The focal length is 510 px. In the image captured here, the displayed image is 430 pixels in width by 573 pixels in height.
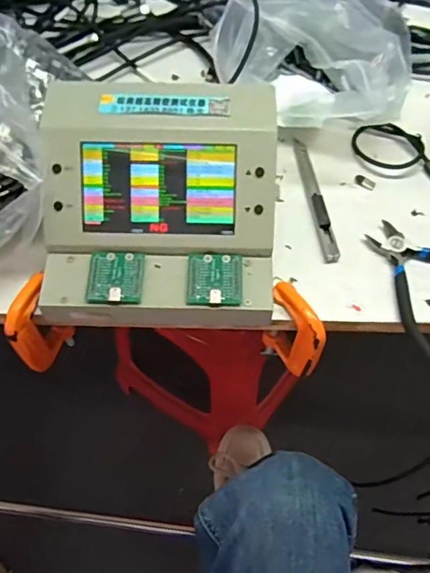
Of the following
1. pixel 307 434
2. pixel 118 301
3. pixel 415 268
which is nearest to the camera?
pixel 118 301

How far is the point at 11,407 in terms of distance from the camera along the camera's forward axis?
4.282ft

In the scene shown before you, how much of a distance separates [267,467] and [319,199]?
236 millimetres

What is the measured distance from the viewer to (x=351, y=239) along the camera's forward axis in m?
0.423

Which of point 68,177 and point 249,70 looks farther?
point 249,70

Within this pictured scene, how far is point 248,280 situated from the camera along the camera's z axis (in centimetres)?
37.9

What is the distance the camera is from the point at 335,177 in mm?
464

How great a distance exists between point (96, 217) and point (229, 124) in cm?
11.7

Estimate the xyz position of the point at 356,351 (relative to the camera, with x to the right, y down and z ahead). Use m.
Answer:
(0.243, 0.113, 0.872)

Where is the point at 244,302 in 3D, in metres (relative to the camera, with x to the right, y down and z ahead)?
(0.021, 0.013, 0.367)

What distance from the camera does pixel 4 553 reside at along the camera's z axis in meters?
1.080

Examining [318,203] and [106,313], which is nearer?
[106,313]

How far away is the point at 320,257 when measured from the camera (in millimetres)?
418

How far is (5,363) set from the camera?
4.191 ft

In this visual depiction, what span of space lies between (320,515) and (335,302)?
0.178 m

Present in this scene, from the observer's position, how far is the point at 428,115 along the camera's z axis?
512 millimetres

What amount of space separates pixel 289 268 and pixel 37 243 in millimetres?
195

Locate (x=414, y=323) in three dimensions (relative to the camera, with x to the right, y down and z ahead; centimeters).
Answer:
(14.8, 2.9, 38.1)

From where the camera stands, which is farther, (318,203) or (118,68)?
(118,68)

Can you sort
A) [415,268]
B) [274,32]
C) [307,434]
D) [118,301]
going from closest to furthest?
1. [118,301]
2. [415,268]
3. [274,32]
4. [307,434]

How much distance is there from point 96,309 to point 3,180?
127mm

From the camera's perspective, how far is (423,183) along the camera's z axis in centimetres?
46.1

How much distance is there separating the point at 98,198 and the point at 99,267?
0.166ft
